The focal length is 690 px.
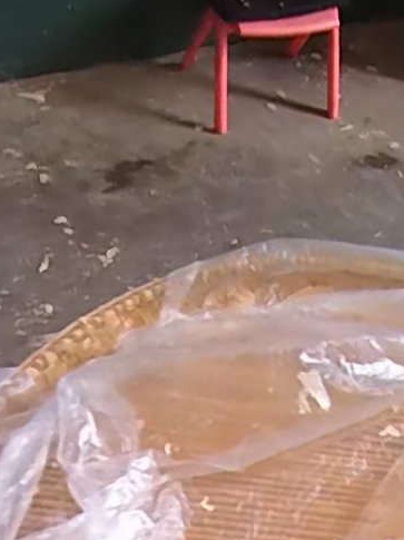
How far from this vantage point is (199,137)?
1609 mm

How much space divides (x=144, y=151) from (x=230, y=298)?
34.11 inches

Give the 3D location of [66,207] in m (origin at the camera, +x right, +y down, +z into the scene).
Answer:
(-0.283, -0.131, 1.460)

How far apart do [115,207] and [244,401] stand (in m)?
0.88

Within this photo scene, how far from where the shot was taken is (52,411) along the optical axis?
0.64 m

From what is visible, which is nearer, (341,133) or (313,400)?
(313,400)

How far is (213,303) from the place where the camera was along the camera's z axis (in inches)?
31.62

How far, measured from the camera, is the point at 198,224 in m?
1.41

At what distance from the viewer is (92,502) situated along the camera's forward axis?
0.55 meters

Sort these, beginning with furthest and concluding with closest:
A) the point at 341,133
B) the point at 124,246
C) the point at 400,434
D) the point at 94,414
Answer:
the point at 341,133 > the point at 124,246 > the point at 400,434 > the point at 94,414

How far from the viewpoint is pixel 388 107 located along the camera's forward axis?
68.01 inches

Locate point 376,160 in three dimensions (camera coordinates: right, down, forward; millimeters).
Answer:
(412, -257, 1604)

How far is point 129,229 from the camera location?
1.43m

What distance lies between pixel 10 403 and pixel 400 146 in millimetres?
1238

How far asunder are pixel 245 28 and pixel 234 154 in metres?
0.29

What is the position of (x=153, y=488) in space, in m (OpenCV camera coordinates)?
(-0.041, 0.182, 0.589)

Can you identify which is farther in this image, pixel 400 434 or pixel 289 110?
pixel 289 110

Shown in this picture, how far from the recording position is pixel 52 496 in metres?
0.63

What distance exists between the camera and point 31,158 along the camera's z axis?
60.32 inches

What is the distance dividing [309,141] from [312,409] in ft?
3.57

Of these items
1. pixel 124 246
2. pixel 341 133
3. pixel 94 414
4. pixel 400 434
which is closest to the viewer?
pixel 94 414

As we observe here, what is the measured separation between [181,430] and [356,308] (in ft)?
0.82
